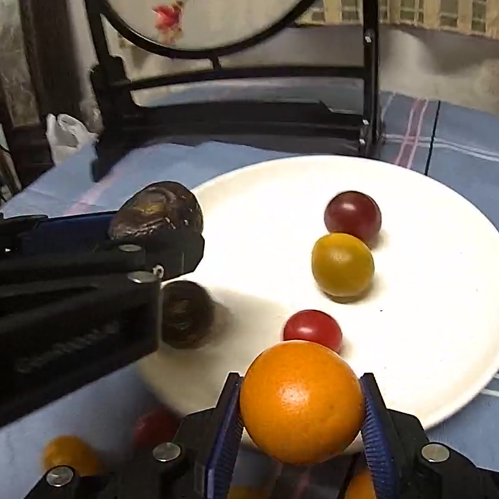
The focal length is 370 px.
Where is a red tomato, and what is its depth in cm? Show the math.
Location: (308, 324)
Edge pixels: (286, 321), (341, 334)
Size in pixels = √((341 − 286)² + (334 − 321)²) = 57 px
Real size ≈ 2.9 cm
Distance from the camera = focal length × real size ÷ size in pixels = 370 × 2.9 ÷ 57 = 18.8 cm
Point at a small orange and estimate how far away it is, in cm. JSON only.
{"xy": [66, 451], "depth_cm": 14.1}
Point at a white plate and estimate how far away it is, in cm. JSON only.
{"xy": [434, 327], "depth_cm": 21.0}
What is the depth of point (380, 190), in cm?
29.5
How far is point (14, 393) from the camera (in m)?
0.050
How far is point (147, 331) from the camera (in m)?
0.078
